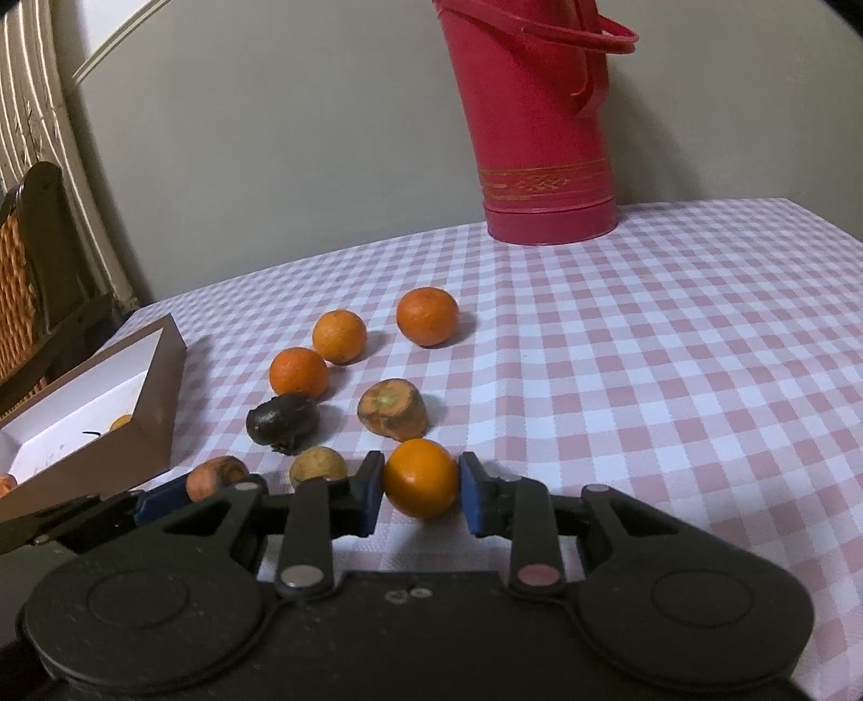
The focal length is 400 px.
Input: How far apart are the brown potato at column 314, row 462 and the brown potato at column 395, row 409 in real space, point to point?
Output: approximately 4.7 centimeters
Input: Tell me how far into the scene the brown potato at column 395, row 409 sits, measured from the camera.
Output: approximately 19.5 centimeters
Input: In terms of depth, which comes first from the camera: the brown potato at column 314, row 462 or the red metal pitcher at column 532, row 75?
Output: the brown potato
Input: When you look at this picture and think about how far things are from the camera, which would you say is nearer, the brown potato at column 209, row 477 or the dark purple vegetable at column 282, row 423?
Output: the brown potato
